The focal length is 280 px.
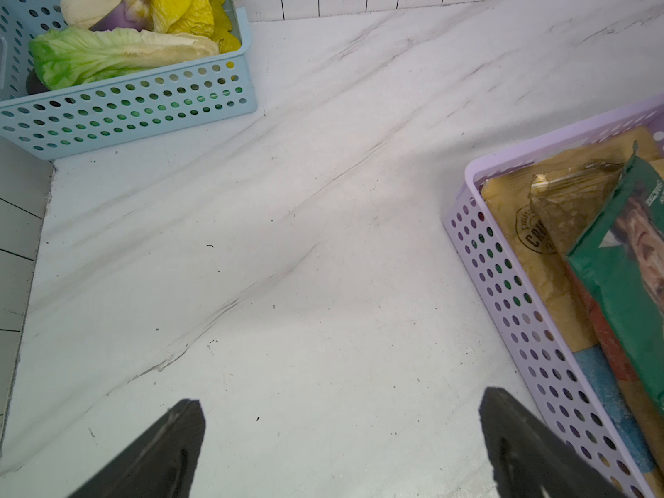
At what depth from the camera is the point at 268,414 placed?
0.831ft

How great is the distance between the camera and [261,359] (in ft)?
0.877

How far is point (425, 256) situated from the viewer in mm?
308

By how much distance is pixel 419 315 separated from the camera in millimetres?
288

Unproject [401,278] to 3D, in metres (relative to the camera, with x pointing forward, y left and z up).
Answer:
(0.299, -0.073, -0.029)

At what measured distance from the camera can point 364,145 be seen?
1.138 feet

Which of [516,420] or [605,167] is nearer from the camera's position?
[516,420]

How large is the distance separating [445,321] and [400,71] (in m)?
0.314

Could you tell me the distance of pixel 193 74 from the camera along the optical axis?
28.6 centimetres

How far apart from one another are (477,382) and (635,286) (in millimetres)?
139

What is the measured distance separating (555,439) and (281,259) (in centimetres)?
25.4

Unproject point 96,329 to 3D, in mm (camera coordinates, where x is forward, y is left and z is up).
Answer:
(267, 234, -75)

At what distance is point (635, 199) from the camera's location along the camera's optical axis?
224 mm

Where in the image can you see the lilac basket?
(516, 302)

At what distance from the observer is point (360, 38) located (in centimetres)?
40.2

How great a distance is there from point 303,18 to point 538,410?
0.536 metres

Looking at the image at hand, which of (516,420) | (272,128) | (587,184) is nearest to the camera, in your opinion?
(516,420)

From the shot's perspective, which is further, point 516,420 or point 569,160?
point 569,160
